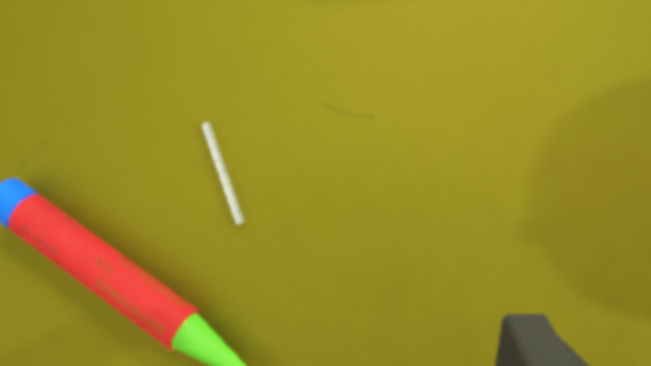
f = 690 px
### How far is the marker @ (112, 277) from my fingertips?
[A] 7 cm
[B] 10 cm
B

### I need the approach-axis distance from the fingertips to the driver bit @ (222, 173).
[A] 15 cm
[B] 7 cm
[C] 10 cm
C

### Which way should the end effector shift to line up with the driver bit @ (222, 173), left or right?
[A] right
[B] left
B

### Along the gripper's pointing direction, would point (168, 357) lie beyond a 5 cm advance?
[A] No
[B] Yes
B

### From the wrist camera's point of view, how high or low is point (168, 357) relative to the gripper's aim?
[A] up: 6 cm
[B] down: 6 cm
B

